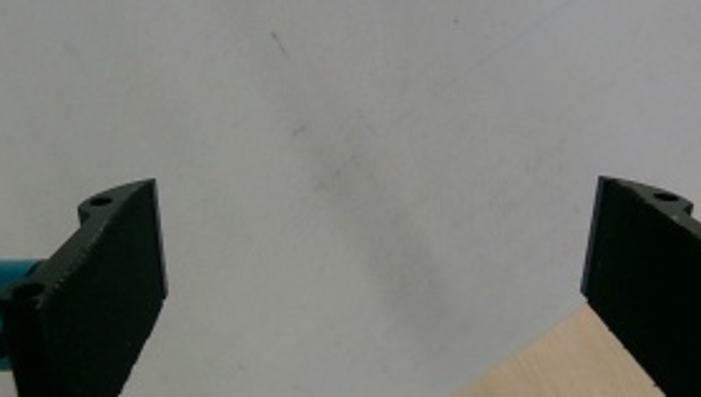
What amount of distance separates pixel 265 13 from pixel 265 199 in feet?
0.28

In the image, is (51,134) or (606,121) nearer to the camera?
(51,134)

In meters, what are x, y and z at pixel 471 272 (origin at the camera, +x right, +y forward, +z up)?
(0.057, 0.265, -0.035)

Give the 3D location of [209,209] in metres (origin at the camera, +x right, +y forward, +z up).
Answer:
(-0.066, 0.251, -0.005)

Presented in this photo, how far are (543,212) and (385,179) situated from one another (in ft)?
0.25

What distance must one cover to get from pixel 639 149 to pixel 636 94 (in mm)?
26

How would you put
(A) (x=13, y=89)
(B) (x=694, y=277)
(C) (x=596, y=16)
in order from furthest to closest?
(C) (x=596, y=16)
(A) (x=13, y=89)
(B) (x=694, y=277)

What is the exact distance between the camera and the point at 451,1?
25.4 cm

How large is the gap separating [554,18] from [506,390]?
179mm

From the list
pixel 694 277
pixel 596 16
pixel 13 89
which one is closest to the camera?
pixel 694 277

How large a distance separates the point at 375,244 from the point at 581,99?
0.12 m

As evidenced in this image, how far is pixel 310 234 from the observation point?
0.26m

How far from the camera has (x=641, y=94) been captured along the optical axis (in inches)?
10.46

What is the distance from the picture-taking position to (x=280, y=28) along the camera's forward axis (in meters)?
0.25

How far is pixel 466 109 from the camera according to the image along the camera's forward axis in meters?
0.26

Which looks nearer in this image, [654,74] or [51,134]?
[51,134]

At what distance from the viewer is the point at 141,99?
245mm

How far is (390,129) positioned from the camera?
0.841ft

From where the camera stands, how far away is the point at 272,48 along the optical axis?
0.25m

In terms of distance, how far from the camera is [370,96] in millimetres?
254

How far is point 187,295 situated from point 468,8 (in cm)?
18.8

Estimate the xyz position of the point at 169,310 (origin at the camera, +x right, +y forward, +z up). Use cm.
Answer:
(-8.5, 25.2, -5.2)
